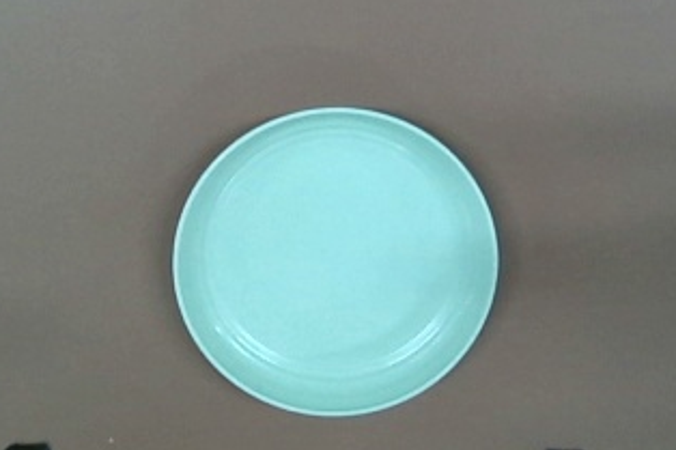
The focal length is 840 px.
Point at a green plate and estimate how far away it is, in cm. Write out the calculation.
Position in the image: (336, 261)
Endpoints: (173, 262), (498, 262)
Size in the image = 498 - 173 = 325 px
Physical size ≈ 20.0 cm
Depth = focal length * physical size / size in the image = 840 * 20.0 / 325 = 51.7 cm
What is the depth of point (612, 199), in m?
0.534
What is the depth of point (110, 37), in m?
0.498
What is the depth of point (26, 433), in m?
0.551
